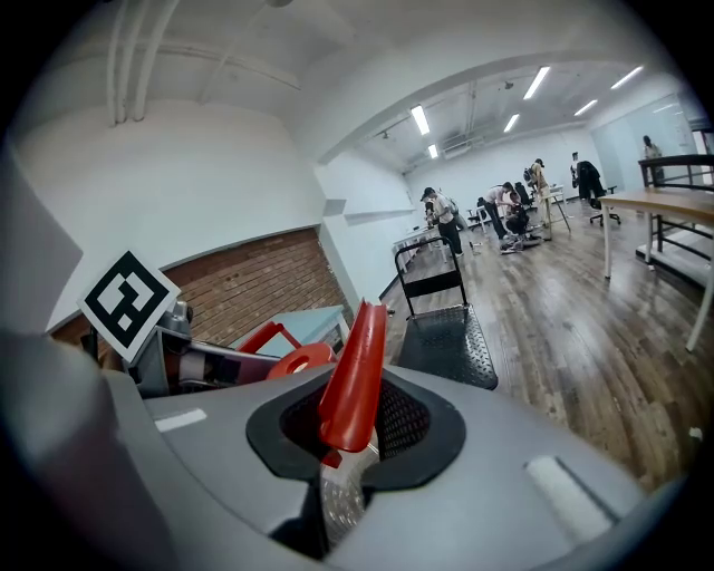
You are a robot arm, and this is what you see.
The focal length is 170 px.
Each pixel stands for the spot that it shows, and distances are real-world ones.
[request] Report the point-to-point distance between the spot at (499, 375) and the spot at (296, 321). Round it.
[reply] 1.3 m
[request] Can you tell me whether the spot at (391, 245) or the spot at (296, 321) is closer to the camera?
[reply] the spot at (296, 321)
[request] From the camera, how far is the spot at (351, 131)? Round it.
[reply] 1.3 m
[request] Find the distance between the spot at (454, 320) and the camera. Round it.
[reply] 1.2 m
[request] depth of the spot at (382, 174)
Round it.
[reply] 4.1 m
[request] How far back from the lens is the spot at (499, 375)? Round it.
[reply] 0.8 m
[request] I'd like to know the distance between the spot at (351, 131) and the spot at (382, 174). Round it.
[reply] 3.2 m
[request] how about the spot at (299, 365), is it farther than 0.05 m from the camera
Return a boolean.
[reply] true
